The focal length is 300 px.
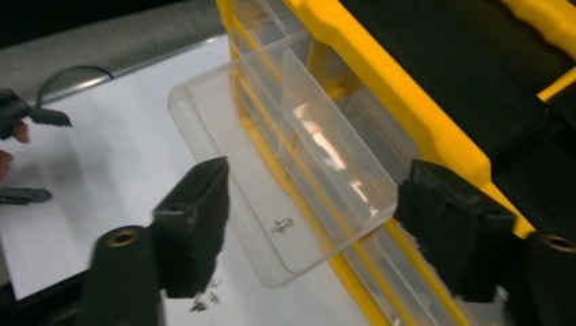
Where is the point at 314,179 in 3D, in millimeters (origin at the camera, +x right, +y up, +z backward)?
(30, -19, -326)

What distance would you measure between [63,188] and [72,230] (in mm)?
68

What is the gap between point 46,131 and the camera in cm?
46.4

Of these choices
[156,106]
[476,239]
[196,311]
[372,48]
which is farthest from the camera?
[156,106]

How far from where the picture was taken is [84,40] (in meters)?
1.29

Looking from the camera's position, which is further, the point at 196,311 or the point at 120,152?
the point at 120,152

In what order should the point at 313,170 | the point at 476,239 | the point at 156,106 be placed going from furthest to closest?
the point at 156,106 > the point at 313,170 > the point at 476,239

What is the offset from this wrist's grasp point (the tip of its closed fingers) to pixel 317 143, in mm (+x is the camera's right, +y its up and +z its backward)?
(17, 23, -146)

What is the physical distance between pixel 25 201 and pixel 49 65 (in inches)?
49.15

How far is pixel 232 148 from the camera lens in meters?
0.47

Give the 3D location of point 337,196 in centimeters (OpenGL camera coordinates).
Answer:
(5.1, -3.4, -30.0)

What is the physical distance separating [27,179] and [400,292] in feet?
1.71

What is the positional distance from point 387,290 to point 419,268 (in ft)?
0.30

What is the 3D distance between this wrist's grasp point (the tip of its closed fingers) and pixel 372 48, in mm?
94

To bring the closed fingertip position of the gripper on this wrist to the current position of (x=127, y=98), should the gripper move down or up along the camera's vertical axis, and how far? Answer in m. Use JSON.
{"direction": "up", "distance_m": 0.115}

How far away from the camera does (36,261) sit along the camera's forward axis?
38.9 cm

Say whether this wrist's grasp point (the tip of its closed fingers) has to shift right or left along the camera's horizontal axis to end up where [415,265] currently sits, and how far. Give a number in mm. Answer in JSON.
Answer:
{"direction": "right", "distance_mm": 84}

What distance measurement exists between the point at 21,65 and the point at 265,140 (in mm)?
1366

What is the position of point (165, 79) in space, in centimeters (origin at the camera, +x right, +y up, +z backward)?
(-21.5, 14.6, -51.7)

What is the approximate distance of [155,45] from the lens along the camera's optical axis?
4.300 feet

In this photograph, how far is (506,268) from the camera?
2.73 inches

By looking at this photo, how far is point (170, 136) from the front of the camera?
1.557ft

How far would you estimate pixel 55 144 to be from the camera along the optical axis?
45.7 cm

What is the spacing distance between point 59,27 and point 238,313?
1441 mm

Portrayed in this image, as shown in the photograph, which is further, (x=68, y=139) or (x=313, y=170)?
(x=68, y=139)

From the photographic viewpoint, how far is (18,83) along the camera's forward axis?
3.903 ft

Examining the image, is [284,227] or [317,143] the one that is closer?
[317,143]
